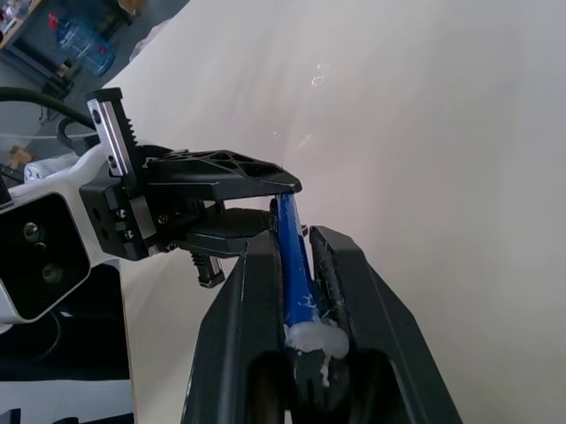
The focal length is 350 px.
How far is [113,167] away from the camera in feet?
0.505

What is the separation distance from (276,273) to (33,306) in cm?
10.9

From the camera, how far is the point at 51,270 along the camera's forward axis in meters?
0.138

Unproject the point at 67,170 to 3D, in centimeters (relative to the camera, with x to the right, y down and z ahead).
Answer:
(-9.9, -1.9, 16.3)

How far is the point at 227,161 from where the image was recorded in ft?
0.442

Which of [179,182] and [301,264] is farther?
[179,182]

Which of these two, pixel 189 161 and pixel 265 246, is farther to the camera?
pixel 189 161

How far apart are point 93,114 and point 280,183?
0.292 ft

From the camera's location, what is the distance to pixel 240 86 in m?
0.350

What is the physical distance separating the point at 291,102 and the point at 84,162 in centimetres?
18.2

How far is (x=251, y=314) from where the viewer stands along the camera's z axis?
6.2 cm

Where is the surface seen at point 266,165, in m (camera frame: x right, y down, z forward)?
(-0.004, -0.018, 0.136)

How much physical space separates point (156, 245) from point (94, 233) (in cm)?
2.9

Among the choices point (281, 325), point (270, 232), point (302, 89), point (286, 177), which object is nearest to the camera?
point (281, 325)

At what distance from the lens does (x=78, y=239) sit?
0.494ft

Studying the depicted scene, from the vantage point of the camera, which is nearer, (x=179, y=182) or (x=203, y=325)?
(x=203, y=325)

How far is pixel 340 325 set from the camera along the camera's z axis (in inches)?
2.54

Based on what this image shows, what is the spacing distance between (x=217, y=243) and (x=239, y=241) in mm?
13

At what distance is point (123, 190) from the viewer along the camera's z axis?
149 millimetres

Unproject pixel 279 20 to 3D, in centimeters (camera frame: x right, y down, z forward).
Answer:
(0.3, -19.8, 35.7)

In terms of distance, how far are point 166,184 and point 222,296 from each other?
8.9 cm

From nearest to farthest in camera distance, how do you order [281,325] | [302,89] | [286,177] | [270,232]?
1. [281,325]
2. [270,232]
3. [286,177]
4. [302,89]

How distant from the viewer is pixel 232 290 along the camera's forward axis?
0.222ft
